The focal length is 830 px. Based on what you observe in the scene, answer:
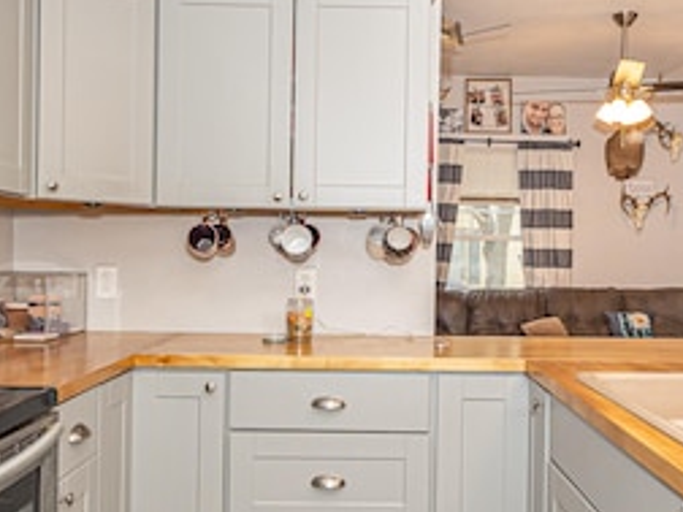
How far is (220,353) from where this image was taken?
2498 mm

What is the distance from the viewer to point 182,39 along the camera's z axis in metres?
2.76

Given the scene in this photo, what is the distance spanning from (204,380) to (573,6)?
3292mm

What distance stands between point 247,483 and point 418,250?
41.6 inches

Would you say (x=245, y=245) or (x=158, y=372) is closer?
(x=158, y=372)

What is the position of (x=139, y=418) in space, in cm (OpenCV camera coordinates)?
(-59, 48, 247)

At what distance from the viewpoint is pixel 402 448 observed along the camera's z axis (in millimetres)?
2476

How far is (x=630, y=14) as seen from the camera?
475cm

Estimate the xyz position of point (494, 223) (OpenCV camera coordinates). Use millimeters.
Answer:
(1258, -269, 6682)

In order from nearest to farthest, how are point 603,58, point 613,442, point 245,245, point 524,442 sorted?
point 613,442
point 524,442
point 245,245
point 603,58

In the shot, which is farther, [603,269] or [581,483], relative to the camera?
[603,269]

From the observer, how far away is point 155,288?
3073mm

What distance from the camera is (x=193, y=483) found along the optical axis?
2.48 meters

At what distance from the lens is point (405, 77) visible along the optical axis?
275cm

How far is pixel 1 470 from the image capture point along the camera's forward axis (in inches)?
58.3

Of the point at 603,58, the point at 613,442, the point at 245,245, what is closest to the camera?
the point at 613,442

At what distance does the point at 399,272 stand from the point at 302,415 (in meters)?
0.80

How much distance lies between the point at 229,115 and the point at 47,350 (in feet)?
3.10

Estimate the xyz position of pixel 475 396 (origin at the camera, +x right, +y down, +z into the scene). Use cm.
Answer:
(40, 42, 246)

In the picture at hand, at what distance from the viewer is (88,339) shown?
282 cm

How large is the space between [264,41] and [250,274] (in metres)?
0.85

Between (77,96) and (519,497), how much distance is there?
1818mm

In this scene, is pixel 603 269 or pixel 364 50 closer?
pixel 364 50
